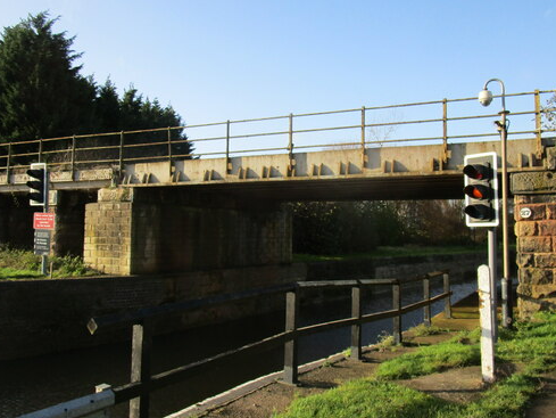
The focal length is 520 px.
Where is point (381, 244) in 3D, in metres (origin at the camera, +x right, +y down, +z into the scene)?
(8.33, 2.84, 42.57)

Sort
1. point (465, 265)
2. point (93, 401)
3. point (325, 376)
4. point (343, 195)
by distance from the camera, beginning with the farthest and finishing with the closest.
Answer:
point (465, 265) → point (343, 195) → point (325, 376) → point (93, 401)

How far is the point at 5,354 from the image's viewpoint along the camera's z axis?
11.9 metres

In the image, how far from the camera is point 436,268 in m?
36.4

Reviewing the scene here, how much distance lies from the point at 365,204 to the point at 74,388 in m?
29.9

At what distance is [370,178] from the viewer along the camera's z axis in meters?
13.0

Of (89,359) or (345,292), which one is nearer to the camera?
(89,359)

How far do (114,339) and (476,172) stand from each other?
11.3 m

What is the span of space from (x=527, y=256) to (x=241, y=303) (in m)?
11.5

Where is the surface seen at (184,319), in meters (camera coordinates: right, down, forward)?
(-2.97, 3.50, 16.58)

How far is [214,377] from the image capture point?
34.3ft

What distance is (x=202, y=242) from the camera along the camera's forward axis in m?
18.0

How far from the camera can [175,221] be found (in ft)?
55.5

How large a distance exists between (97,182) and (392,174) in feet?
31.0

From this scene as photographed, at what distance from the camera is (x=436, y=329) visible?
30.5 feet

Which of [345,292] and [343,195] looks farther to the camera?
[345,292]

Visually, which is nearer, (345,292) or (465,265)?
(345,292)

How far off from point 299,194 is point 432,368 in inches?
506

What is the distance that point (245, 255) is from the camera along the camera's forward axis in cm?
2026

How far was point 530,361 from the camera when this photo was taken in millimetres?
6261

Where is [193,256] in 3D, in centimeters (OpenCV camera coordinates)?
(-285, 161, 1764)

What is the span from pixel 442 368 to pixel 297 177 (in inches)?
324

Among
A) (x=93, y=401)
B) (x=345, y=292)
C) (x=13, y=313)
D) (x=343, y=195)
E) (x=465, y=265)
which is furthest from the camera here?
(x=465, y=265)
